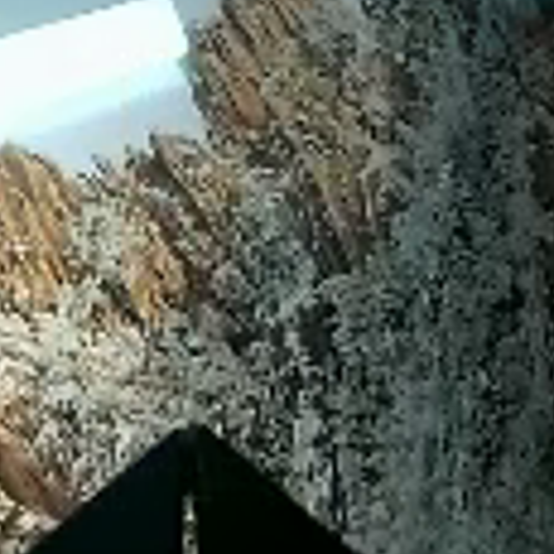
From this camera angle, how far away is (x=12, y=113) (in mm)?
592

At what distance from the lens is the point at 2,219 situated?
0.576 meters

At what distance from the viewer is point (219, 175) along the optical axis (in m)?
0.633

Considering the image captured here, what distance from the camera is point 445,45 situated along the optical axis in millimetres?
711

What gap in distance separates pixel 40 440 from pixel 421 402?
0.701 feet

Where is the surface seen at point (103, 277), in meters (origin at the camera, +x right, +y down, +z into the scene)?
(-0.089, 0.000, 0.589)

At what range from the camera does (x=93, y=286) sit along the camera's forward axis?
586 mm

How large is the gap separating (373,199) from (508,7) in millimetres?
169

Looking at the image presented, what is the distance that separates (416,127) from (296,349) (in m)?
0.159

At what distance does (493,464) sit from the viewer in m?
0.656

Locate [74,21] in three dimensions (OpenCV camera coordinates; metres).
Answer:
(-0.109, -0.138, 0.618)

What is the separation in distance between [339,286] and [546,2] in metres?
0.248

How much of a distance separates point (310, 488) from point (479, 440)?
10.7 cm

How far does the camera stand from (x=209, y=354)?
1.975 feet

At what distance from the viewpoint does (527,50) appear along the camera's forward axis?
735mm

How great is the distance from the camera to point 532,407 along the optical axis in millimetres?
674

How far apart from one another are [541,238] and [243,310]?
0.655ft

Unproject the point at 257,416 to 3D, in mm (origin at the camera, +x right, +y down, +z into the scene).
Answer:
(-10, 73, 605)
